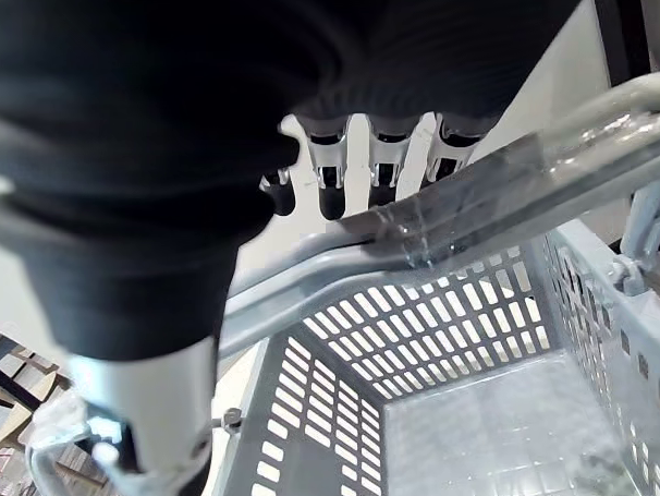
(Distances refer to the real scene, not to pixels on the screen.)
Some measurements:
The distance separating point (445,136) and point (264,364) is roughly 22 centimetres.
Point (163,459) has a depth from the camera of 8 centimetres.
Straight-line distance, point (78,411) to point (391,150): 18 centimetres.
